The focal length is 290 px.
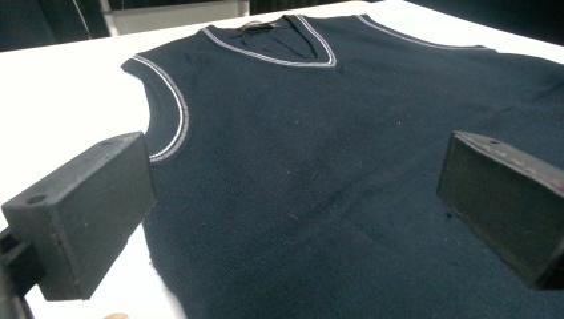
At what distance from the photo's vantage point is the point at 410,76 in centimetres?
32.4

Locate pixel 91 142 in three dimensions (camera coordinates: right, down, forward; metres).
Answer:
(-0.145, -0.013, 0.218)

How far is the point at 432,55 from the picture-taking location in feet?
1.226

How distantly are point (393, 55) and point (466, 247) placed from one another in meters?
0.282

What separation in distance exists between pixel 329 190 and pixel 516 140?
0.590 feet

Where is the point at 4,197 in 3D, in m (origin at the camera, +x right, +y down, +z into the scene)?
(-0.172, 0.023, 0.178)

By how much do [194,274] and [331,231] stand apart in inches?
3.06

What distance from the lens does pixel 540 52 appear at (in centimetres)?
42.9

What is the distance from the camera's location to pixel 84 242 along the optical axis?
6.0cm

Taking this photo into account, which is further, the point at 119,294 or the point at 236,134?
the point at 236,134

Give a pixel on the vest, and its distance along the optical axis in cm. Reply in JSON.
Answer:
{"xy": [318, 173], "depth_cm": 20.1}

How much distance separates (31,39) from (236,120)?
5.042ft

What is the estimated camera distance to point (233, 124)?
9.20 inches

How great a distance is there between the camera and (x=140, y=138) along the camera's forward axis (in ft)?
0.272

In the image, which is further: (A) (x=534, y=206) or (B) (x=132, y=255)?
(B) (x=132, y=255)

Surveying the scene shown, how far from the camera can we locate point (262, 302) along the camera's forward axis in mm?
137

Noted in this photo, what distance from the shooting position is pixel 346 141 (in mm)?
231

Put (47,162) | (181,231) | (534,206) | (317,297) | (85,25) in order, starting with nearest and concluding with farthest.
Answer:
(534,206) → (317,297) → (181,231) → (47,162) → (85,25)
